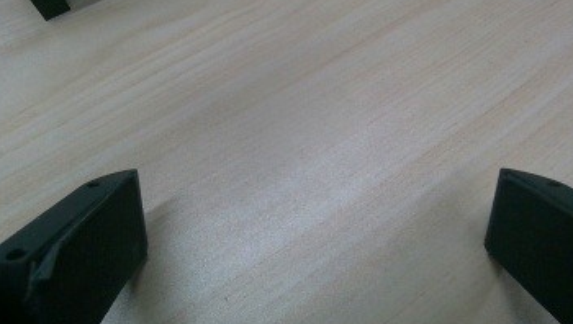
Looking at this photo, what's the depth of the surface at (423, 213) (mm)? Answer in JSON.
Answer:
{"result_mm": 105}
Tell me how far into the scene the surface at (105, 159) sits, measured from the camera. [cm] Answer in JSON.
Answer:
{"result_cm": 11}
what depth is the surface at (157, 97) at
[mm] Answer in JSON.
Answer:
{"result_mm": 123}
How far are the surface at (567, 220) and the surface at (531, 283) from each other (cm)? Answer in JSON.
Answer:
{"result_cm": 2}
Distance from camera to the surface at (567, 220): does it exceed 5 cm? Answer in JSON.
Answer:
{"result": true}
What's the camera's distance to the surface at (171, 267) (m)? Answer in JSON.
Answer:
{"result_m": 0.10}
